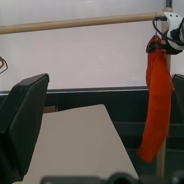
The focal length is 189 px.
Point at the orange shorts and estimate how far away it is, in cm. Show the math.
Position in the image: (157, 103)
Edge pixels: (148, 105), (171, 107)
Span in pixels = √((171 − 148)² + (107 − 105)²) = 23 px
True span ≈ 7.2 cm
Depth = focal length × true span ÷ span in pixels = 189 × 7.2 ÷ 23 = 59.2 cm
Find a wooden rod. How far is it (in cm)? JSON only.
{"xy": [64, 23], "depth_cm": 61.9}
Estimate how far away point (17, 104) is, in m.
0.070
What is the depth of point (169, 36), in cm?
47.2
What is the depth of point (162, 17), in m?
0.537
